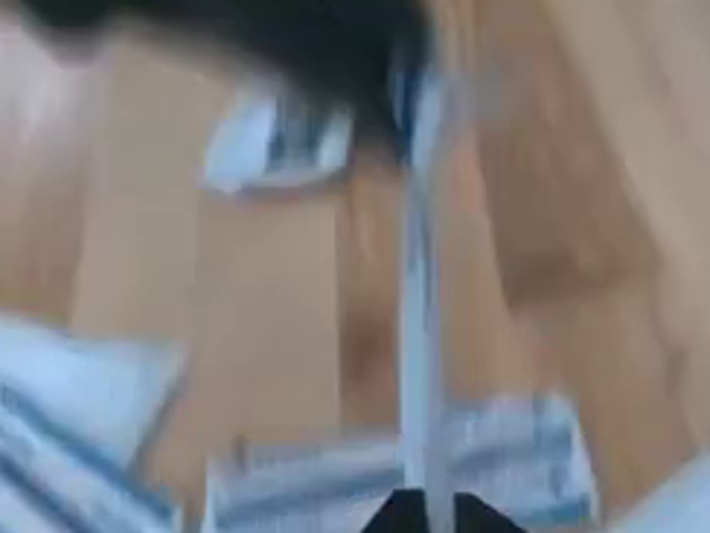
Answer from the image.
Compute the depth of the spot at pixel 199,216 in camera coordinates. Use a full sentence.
From the lens, the spot at pixel 199,216 is about 0.297 m away.
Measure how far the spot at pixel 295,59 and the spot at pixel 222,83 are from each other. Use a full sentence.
The distance separating the spot at pixel 295,59 and the spot at pixel 222,83 is roughly 0.234 m.
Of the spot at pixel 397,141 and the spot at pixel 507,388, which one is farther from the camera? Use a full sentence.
Of the pair the spot at pixel 507,388 and the spot at pixel 397,141, the one farther out is the spot at pixel 507,388.
